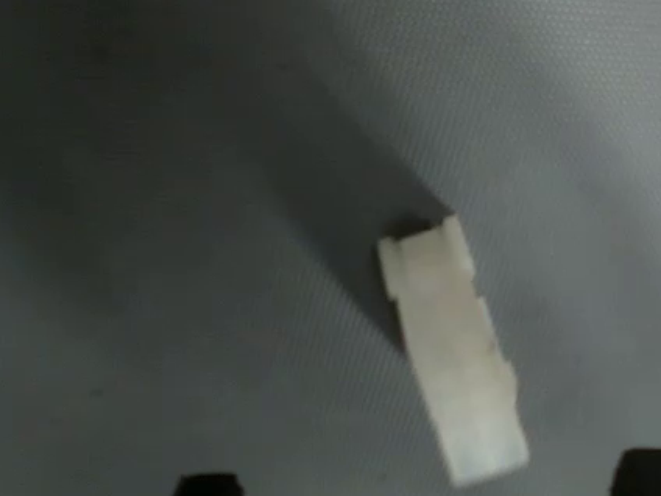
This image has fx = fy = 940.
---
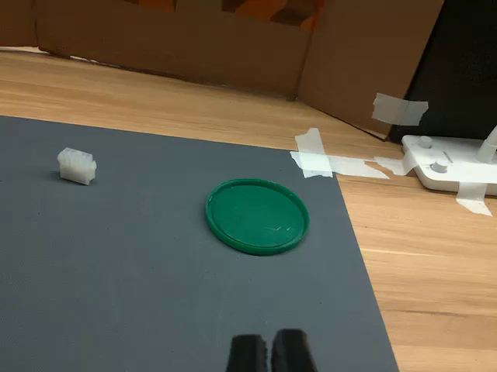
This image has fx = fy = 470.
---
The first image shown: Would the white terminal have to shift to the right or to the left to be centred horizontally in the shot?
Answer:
Left.
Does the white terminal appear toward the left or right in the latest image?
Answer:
Left.
